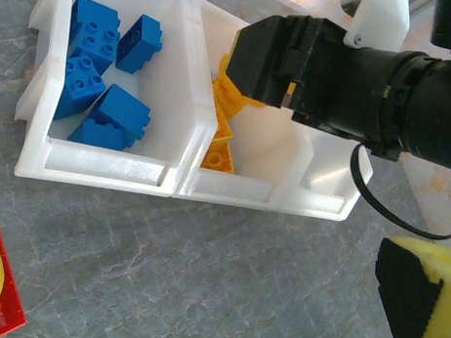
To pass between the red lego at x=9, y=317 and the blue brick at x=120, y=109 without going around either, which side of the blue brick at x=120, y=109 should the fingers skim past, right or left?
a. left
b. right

a

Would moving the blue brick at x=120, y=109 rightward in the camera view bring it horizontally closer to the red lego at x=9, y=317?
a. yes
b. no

b

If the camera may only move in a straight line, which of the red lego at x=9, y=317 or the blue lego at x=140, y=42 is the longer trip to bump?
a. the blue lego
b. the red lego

a

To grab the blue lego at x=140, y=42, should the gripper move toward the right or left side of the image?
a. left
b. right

a

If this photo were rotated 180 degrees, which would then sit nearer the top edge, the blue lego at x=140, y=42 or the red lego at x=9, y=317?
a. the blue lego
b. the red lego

b

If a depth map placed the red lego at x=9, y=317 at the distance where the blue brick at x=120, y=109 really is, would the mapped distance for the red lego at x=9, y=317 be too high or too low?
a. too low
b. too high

b

